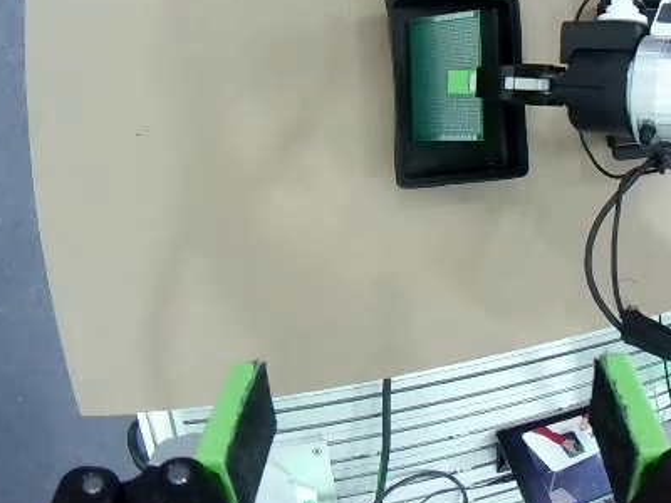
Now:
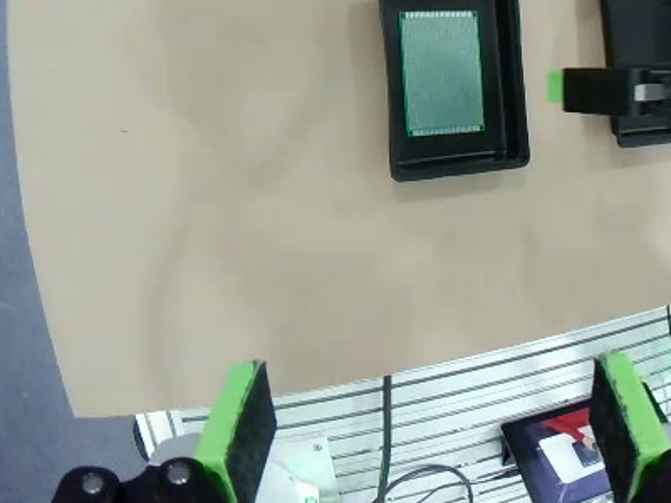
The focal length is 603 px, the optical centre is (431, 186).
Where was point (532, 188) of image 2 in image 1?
[531, 197]
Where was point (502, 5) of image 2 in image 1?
[504, 22]
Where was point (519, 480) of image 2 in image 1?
[514, 486]
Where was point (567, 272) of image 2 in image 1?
[564, 280]
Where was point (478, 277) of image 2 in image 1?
[478, 283]
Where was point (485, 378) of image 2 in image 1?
[482, 385]
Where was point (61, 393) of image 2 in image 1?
[56, 398]
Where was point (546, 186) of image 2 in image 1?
[544, 196]
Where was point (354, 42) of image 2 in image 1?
[361, 54]
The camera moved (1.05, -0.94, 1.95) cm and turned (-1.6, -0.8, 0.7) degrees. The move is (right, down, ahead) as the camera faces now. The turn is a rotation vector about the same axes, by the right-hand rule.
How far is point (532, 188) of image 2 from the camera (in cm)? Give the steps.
Same point in image 1: (531, 197)
Lens distortion: small
Corrected for the turn = (531, 197) rotated by (1.6, 0.8, -0.7) degrees = (540, 179)
Disparity in y = 179 - 188 = -9 px, too small to triangulate
Depth by eye ≈ 62.1 cm
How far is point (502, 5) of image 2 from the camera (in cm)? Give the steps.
Same point in image 1: (504, 22)
Lens distortion: small
Corrected for the turn = (504, 22) rotated by (1.6, 0.8, -0.7) degrees = (511, 3)
Disparity in x = 511 - 502 = 9 px, too small to triangulate
Depth by eye ≈ 57.3 cm
